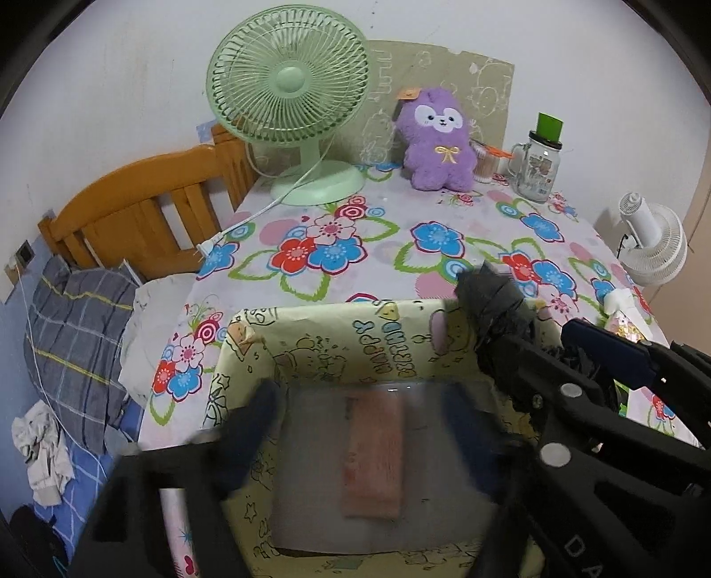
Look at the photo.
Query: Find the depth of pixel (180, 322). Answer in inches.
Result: 10.6 inches
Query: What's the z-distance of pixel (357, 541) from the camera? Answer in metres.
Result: 0.136 metres
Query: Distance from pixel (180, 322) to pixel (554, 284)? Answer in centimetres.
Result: 46.7 centimetres
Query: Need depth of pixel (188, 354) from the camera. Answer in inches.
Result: 9.5 inches
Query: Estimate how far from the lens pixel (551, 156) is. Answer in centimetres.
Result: 36.1 centimetres
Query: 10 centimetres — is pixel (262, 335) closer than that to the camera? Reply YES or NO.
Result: NO
